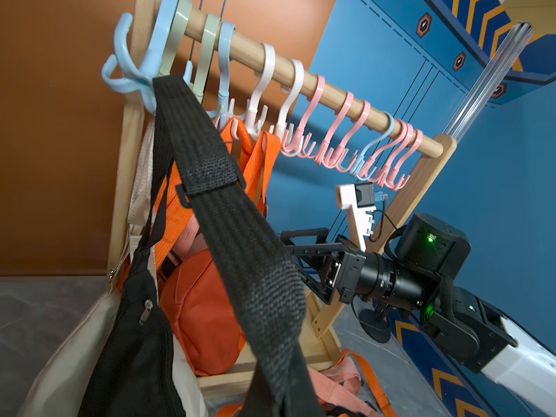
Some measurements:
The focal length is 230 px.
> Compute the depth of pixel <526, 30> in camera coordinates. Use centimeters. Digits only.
64.3
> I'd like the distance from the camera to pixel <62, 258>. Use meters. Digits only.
0.538
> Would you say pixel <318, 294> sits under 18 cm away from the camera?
No
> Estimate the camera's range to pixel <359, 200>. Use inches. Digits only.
12.0
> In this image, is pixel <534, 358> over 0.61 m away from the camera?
No
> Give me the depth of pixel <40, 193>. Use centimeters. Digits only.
45.4
